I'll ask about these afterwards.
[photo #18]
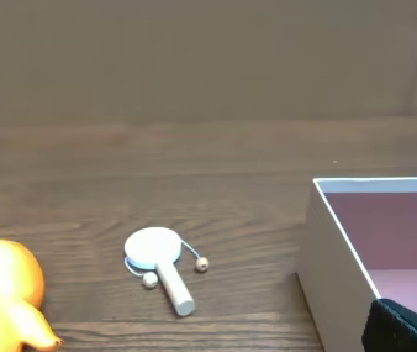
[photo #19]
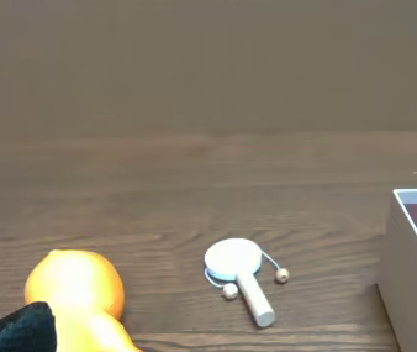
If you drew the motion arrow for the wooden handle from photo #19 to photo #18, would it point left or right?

Left.

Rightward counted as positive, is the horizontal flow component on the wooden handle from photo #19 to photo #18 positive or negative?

Negative.

